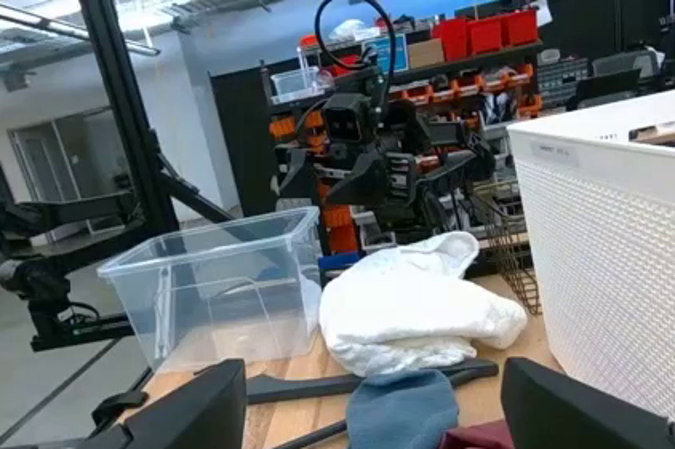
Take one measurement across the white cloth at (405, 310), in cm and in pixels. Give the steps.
Physical size ≈ 17.6 cm
Endpoints: (323, 332), (484, 289)
Apparent size = √((484 - 323)² + (332 - 289)²) = 167 px
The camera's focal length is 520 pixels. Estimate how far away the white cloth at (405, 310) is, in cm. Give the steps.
Depth = focal length × physical size / apparent size = 520 × 17.6 / 167 = 54.8 cm
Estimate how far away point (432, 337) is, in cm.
50.7
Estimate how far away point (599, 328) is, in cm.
34.5
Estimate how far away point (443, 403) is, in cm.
38.3
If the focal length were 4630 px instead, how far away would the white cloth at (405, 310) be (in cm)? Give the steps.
Depth = focal length × physical size / apparent size = 4630 × 17.6 / 167 = 488.0 cm
